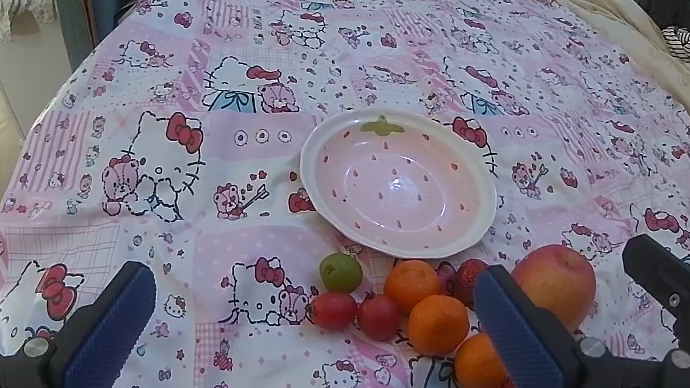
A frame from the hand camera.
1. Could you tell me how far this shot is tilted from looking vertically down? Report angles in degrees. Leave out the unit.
42
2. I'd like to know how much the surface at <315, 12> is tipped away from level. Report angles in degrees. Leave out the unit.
0
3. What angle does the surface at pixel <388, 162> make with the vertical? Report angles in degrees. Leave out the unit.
88
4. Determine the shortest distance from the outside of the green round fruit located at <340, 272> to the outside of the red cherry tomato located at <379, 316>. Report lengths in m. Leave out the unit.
0.016
